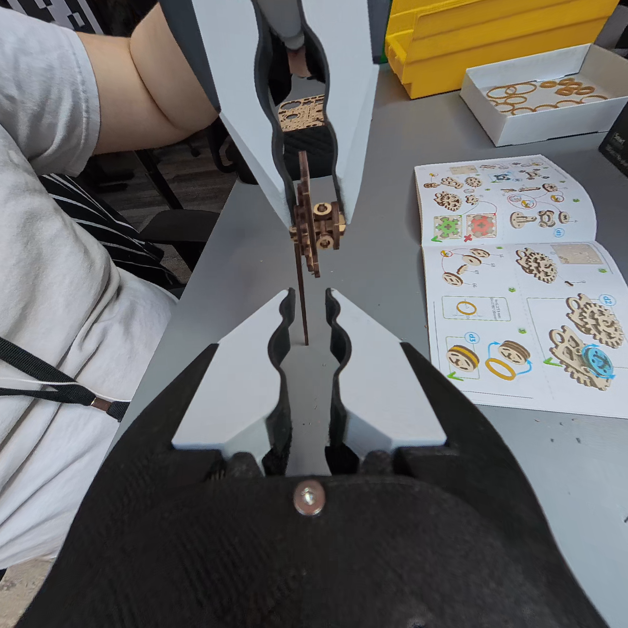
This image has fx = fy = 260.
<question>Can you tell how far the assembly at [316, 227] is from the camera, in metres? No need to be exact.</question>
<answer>It's about 0.13 m away.</answer>
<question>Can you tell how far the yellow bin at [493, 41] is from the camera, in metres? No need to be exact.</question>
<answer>It's about 0.40 m away.</answer>
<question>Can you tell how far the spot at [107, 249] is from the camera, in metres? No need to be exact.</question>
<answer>It's about 0.57 m away.</answer>
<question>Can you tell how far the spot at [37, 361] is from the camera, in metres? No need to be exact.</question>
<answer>It's about 0.22 m away.</answer>
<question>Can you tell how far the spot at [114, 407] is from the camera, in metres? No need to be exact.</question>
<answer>It's about 0.25 m away.</answer>
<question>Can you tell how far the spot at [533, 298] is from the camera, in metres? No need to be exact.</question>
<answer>It's about 0.21 m away.</answer>
